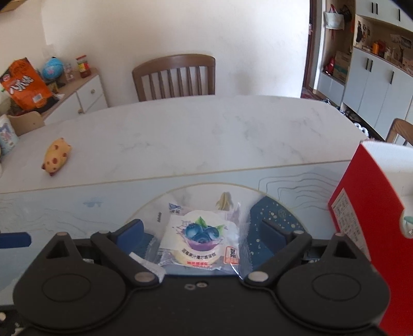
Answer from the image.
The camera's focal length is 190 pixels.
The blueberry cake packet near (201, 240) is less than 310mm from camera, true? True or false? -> true
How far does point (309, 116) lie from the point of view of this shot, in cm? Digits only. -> 41
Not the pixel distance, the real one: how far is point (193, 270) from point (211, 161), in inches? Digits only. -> 7
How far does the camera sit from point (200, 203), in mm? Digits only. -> 249
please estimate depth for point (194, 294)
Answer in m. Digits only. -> 0.05
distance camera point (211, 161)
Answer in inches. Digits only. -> 12
